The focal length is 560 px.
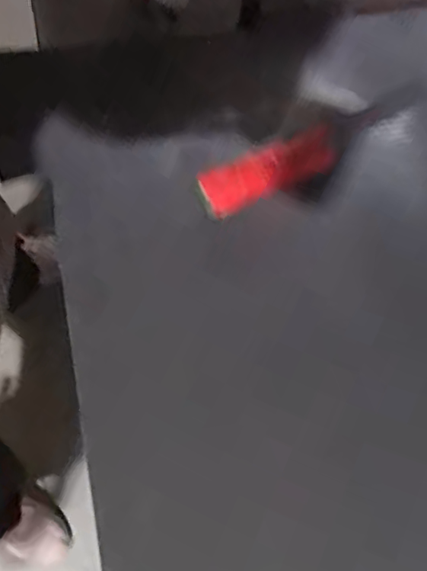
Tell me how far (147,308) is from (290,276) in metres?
0.149

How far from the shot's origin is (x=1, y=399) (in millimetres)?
1269

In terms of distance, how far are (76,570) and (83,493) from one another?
0.148m

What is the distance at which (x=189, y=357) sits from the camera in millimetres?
538

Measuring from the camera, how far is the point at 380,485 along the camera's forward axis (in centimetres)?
53.2

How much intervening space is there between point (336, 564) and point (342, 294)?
29.4 centimetres

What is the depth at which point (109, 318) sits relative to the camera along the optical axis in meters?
0.540

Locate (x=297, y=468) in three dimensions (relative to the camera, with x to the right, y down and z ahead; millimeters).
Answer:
(82, 179, 553)

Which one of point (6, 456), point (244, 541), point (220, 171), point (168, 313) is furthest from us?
point (6, 456)

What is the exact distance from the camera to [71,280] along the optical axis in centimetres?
52.9

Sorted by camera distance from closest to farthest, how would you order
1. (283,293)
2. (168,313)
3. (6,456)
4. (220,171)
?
(220,171) < (283,293) < (168,313) < (6,456)

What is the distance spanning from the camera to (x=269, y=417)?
544 millimetres

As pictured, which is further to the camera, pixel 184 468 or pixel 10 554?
pixel 10 554

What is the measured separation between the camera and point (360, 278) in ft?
1.402

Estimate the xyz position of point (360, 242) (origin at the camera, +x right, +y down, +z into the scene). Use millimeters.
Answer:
(108, -32, 415)

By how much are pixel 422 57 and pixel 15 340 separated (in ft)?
3.403

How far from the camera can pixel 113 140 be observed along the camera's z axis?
43.5cm

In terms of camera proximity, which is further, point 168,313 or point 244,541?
point 244,541

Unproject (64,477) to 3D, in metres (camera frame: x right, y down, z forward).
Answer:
(-0.321, 0.412, 1.197)

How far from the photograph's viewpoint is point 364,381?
48.6 cm

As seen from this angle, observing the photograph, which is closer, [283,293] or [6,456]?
[283,293]

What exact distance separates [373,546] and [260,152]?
15.39 inches

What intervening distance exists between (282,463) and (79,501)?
764mm
